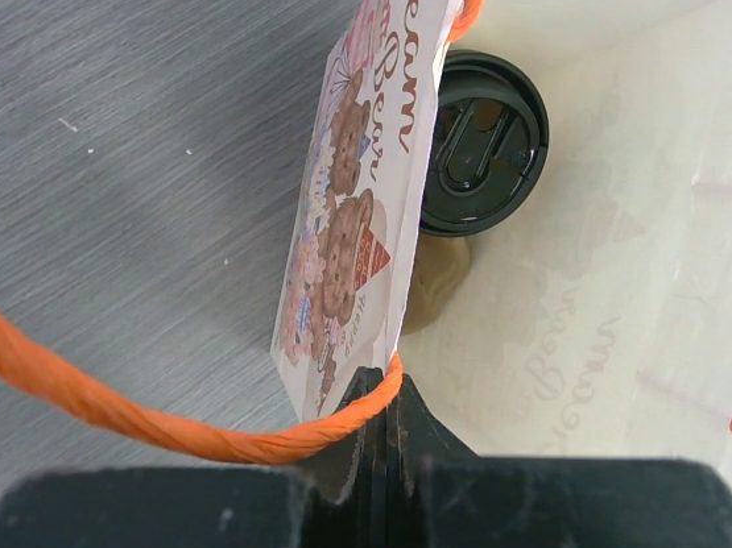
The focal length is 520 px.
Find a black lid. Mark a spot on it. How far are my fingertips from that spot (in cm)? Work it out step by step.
Where the fingertips would meet: pixel (383, 379), depth ≈ 14.9 cm
Black lid: pixel (489, 136), depth ≈ 24.5 cm
Forward = object depth - fingertip depth = 24.5 - 14.9 = 9.6 cm
Right of the fingertips ≈ 4.8 cm
Down from the fingertips ≈ -10.4 cm
Total distance = √(forward² + right² + down²) = √(9.6² + 4.8² + (-10.4)²) = 14.9 cm
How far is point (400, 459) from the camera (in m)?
0.082
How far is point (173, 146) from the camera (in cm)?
32.5
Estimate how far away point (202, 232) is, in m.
0.341
